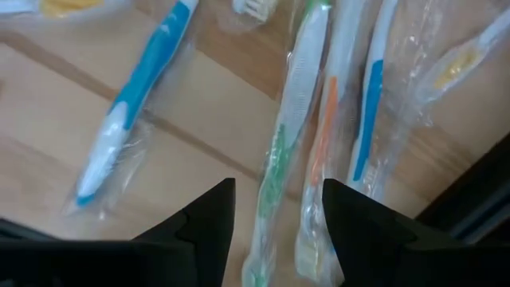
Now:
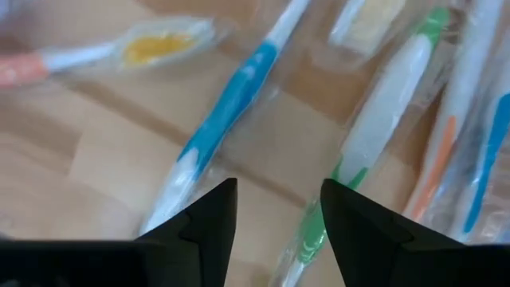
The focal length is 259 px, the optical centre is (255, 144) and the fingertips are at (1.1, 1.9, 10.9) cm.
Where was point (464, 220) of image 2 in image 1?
[354, 170]
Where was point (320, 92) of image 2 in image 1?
[229, 51]
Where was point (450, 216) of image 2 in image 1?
[346, 168]
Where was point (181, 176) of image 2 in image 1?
[112, 128]
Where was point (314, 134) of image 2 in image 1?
[228, 90]
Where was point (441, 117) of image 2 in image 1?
[326, 78]
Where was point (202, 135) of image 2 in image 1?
[130, 89]
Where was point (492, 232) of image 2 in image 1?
[371, 178]
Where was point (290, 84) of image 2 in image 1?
[202, 43]
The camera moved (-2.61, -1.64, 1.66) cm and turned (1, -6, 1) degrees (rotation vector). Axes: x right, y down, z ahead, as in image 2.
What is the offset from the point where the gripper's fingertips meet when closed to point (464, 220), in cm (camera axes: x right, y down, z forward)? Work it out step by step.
Match in image 1: (354, 170)
Lens distortion: small
Without the rotation = (354, 170) rotated by (-1, 6, -1) degrees = (387, 174)
Shift in x = 387 − 464 = -77 px
Pixels from centre = 387 − 255 = 132 px
Depth = (focal length × move right − pixels from centre × move ahead) ÷ shift = (259 × (-2.61) − 132 × 1.66) ÷ (-77) = (-675.99 − 219.12) ÷ (-77) = -895.11 ÷ (-77) = 11.6 cm
Right of the camera = (x − centre x) × depth ÷ focal length = (464 − 255) × 11.6 ÷ 259 = 9.4 cm
Down from the camera = (y − centre y) × depth ÷ focal length = (220 − 144) × 11.6 ÷ 259 = 3.4 cm
From the fingertips = (right, down, depth) − fingertips = (9.4, 3.4, 11.6) − (1.1, 1.9, 10.9) = (8.3, 1.5, 0.7) cm
Is that point where the fingertips would close? no
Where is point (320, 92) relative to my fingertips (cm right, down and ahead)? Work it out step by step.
Match in image 1: (229, 51)
Lens distortion: small
Without the rotation = (229, 51) rotated by (-1, 6, -1) degrees = (255, 57)
Shift in x = 255 − 320 = -65 px
Pixels from centre = 255 − 255 = 0 px
Depth = (focal length × move right − pixels from centre × move ahead) ÷ shift = (259 × (-2.61) − 0 × 1.66) ÷ (-65) = (-675.99 − 0) ÷ (-65) = -675.99 ÷ (-65) = 10.4 cm
Right of the camera = (x − centre x) × depth ÷ focal length = (320 − 255) × 10.4 ÷ 259 = 2.6 cm
Down from the camera = (y − centre y) × depth ÷ focal length = (92 − 144) × 10.4 ÷ 259 = -2.1 cm
From the fingertips = (right, down, depth) − fingertips = (2.6, -2.1, 10.4) − (1.1, 1.9, 10.9) = (1.5, -4.0, -0.5) cm
Is that point where the fingertips would close? no
